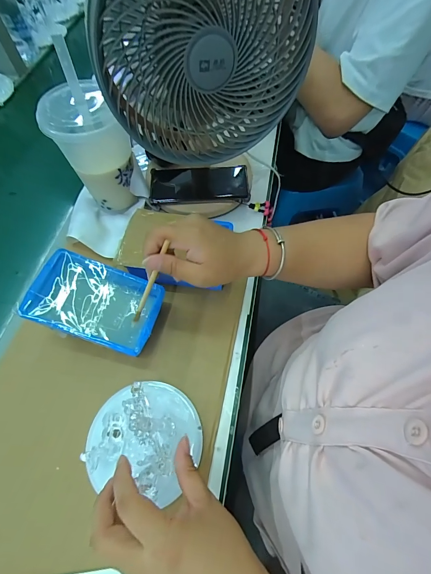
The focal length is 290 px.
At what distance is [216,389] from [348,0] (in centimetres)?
67.9

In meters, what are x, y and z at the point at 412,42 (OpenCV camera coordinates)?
(0.282, -0.350, 0.419)

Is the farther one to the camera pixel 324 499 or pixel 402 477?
pixel 324 499

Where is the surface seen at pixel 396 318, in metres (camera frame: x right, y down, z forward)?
(0.138, 0.024, 0.223)

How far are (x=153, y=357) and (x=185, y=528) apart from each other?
20.7 cm

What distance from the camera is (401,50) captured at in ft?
1.400

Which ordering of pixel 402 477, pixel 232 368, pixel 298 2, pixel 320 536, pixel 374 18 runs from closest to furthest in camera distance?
pixel 402 477 → pixel 320 536 → pixel 298 2 → pixel 232 368 → pixel 374 18

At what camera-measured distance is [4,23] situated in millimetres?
684

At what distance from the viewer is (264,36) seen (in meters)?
0.293

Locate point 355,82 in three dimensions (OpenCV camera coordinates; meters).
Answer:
(0.223, -0.325, 0.466)

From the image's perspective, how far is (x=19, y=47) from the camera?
735mm

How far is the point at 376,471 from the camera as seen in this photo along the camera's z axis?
0.605 feet

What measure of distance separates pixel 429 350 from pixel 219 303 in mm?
260

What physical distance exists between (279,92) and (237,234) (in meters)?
0.180

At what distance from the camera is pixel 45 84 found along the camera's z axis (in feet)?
2.612

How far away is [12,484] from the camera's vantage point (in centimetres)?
33.6

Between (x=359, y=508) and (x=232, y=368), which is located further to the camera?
(x=232, y=368)

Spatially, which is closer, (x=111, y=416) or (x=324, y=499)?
(x=324, y=499)

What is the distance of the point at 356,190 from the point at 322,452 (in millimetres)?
903

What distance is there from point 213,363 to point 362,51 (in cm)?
52.5

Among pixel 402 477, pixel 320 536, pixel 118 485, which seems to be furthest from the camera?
pixel 118 485

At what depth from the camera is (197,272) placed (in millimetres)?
284

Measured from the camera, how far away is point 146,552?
0.658 ft
